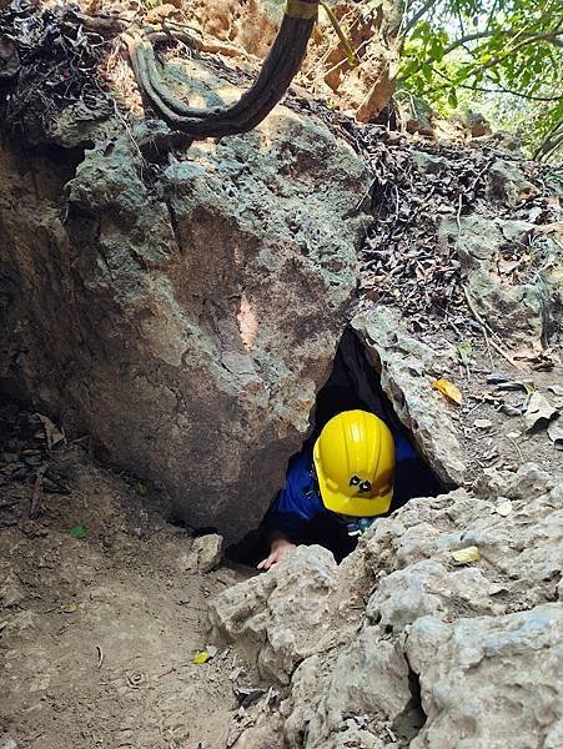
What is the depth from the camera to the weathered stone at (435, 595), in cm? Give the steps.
Edge pixels: (365, 614), (504, 588)
Real size across the line of sight ≈ 40.7 cm
Size in the image = √((504 − 365)² + (614 − 588)²) = 141 px
Focal length ≈ 590 px
Depth = focal length × real size ÷ size in the image = 590 × 40.7 ÷ 141 = 170.3 cm
